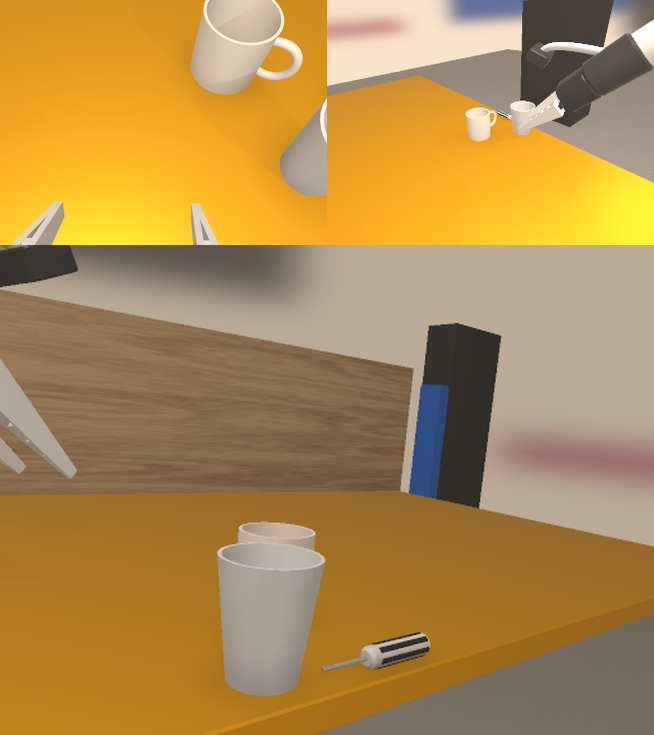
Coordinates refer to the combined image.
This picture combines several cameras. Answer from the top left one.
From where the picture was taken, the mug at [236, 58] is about 278 millimeters away.
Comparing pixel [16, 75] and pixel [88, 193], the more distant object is pixel [16, 75].
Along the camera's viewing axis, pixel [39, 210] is 270 millimeters out.
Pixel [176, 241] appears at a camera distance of 266 millimeters.
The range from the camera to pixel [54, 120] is 312 millimeters.
